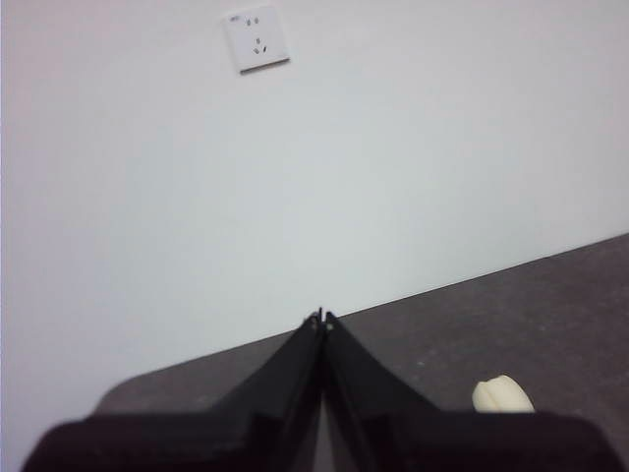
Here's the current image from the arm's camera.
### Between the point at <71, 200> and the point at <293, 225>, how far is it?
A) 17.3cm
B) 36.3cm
B

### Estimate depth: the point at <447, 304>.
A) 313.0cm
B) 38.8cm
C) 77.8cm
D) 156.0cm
C

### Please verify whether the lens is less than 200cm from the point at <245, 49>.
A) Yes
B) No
A

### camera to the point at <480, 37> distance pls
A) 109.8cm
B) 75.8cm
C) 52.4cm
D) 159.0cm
B

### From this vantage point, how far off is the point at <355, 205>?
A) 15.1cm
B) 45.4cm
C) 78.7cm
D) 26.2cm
C

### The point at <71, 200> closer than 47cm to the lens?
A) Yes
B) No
B

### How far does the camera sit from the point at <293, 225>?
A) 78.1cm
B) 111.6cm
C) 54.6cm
A

